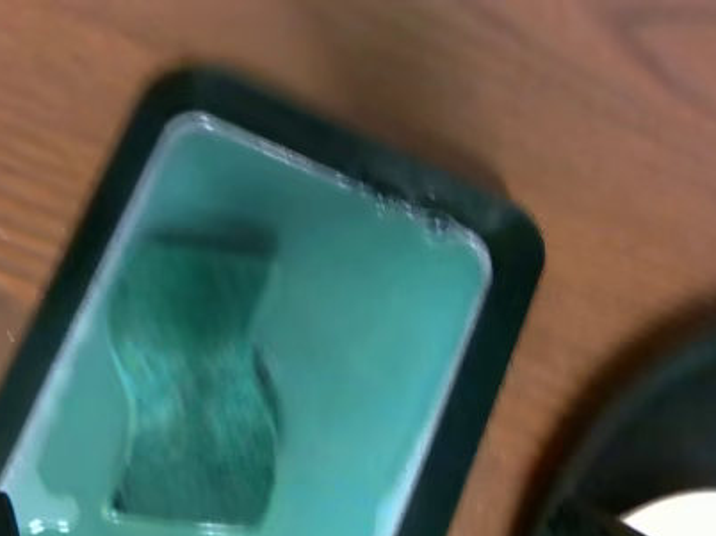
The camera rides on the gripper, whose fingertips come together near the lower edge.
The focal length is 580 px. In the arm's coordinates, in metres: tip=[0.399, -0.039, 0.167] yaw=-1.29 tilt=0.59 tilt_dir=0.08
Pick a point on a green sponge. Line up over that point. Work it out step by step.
Green sponge: at (198, 385)
Where the gripper would land: (231, 440)
Offset right in the image: about -0.015 m
Offset up in the image: about 0.024 m
Image right, in the arm's axes = (cos(yaw), sin(yaw)) = (cos(-1.29), sin(-1.29)) = (0.277, -0.961)
Image up, in the arm's axes = (-sin(yaw), cos(yaw)) = (0.961, 0.277)
Move = offset right * image right + offset up * image up = -0.015 * (0.277, -0.961) + 0.024 * (0.961, 0.277) = (0.019, 0.021) m
New position = tip + move = (0.399, -0.039) + (0.019, 0.021) = (0.418, -0.018) m
Length of the move = sqrt(0.019^2 + 0.021^2) = 0.028 m
Lined up to begin with (within 0.02 m)? 0.028 >= 0.02, so no
